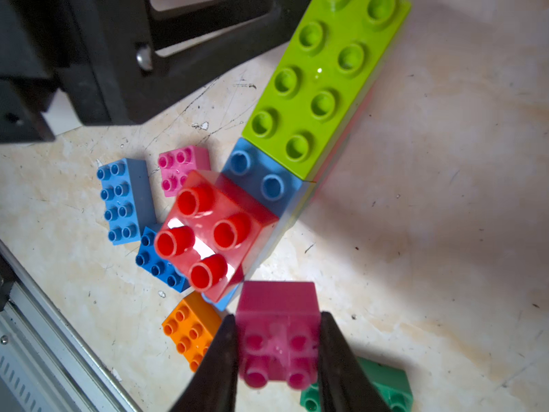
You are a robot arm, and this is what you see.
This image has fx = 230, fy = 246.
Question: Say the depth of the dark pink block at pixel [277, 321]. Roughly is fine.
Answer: 8 centimeters

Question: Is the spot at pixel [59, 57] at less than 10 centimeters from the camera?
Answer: yep

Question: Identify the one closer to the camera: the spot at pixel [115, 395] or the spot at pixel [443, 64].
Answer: the spot at pixel [443, 64]

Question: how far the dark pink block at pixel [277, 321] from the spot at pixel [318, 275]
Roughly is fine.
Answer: 9 centimeters

